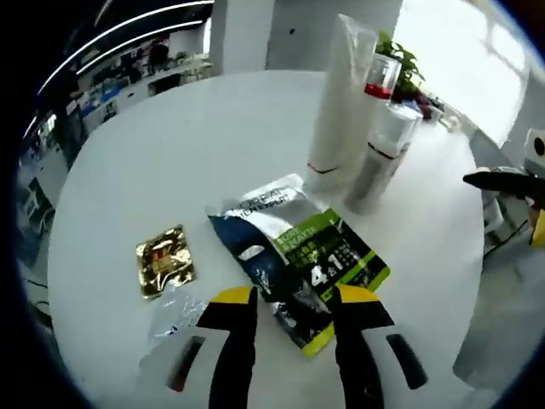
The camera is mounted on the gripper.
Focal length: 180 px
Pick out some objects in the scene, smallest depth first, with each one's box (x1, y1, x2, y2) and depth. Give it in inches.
- clear plastic wrapper: [148, 285, 208, 349]; 4.4 in
- white squeeze tube: [345, 104, 422, 214]; 4.7 in
- gold foil packet: [136, 225, 196, 299]; 5.4 in
- white squeeze tube: [305, 14, 378, 190]; 5.6 in

